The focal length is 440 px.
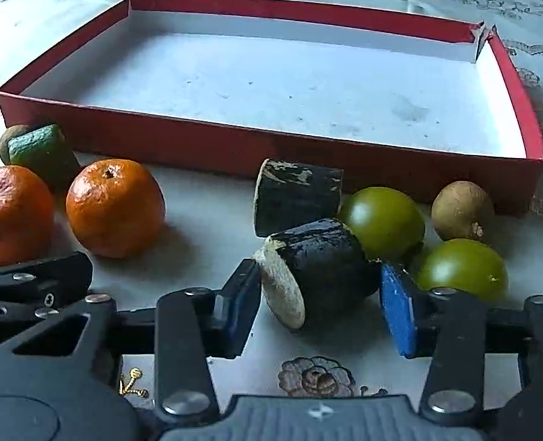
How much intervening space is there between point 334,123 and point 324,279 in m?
0.157

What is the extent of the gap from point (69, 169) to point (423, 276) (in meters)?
0.172

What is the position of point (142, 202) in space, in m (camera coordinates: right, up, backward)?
(-0.053, 0.007, -0.183)

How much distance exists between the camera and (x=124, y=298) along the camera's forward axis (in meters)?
0.175

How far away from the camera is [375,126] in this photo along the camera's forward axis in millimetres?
266

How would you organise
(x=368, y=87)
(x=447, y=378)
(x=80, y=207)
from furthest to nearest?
(x=368, y=87) > (x=80, y=207) > (x=447, y=378)

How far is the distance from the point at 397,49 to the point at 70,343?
0.335m

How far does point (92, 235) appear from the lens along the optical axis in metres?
0.177

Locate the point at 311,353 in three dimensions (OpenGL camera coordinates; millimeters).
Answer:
(13, -47, -155)

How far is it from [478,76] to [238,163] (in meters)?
0.218

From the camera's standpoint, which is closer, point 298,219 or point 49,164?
point 298,219

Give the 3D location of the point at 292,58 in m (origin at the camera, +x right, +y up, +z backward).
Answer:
(0.014, 0.123, -0.329)

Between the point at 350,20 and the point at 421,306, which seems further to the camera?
the point at 350,20

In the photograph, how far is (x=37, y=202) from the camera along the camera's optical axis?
179mm

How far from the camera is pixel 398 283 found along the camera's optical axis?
10.7 cm

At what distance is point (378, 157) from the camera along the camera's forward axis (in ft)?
0.646

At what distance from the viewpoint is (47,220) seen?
0.184 meters

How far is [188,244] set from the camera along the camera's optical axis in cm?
19.8

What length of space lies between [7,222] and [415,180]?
7.18 inches

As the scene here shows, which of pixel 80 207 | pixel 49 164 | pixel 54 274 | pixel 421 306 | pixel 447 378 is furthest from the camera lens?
pixel 49 164

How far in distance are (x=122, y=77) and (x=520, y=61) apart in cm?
35.2

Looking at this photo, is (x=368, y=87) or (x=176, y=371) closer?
(x=176, y=371)

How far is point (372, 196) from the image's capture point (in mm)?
178
